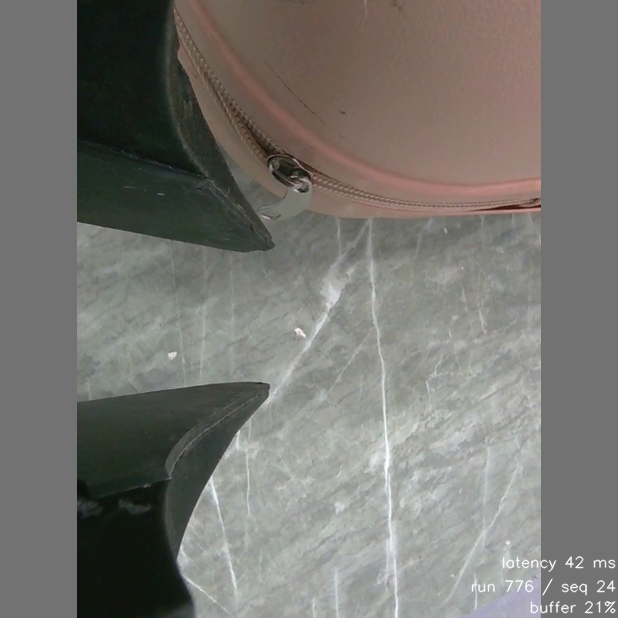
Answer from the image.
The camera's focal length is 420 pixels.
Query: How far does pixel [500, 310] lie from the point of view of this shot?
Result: 28.6 cm
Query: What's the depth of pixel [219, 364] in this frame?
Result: 25.2 cm
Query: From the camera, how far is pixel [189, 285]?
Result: 24.4 cm
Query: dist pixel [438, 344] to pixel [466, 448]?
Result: 8.1 cm
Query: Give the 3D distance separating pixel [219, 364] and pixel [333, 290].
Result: 8.3 cm
